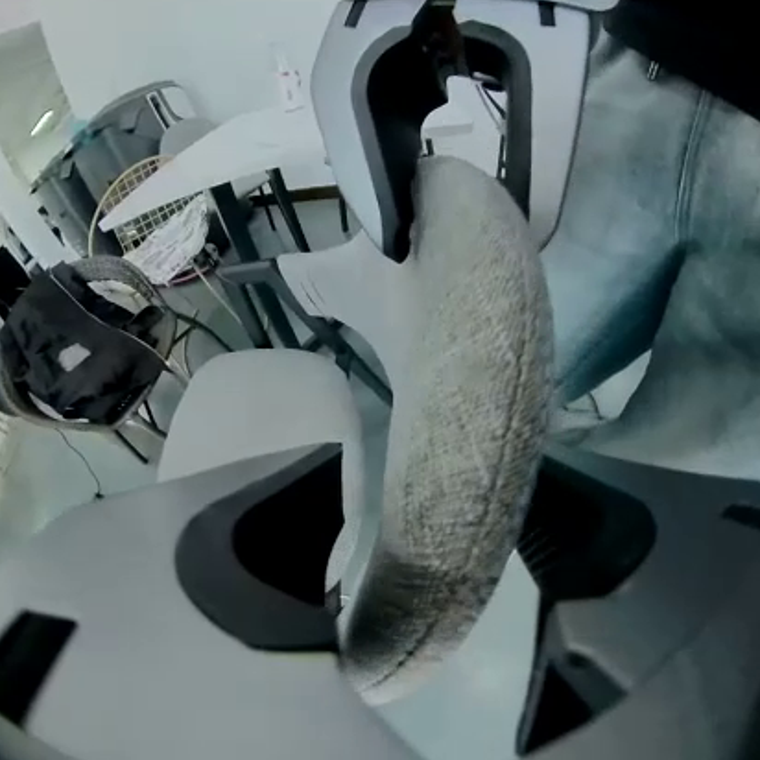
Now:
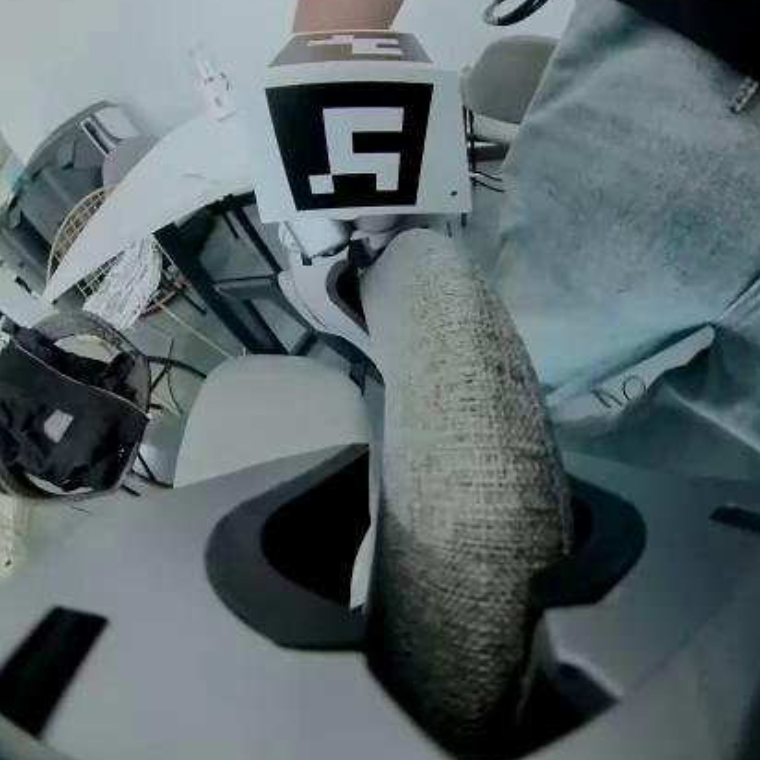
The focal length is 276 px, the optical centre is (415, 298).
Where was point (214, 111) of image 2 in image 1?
[284, 103]
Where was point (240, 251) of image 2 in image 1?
[276, 242]
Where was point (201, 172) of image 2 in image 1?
[276, 144]
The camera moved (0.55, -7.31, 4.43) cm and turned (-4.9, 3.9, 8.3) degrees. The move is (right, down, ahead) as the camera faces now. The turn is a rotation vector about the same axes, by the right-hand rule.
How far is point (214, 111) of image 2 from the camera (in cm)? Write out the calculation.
Match in image 1: (284, 103)
Lens distortion: too large to triangulate
Depth by eye ≈ 47.8 cm
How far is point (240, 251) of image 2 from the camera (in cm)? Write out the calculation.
Match in image 1: (276, 242)
Lens distortion: too large to triangulate
Depth by eye ≈ 149.0 cm
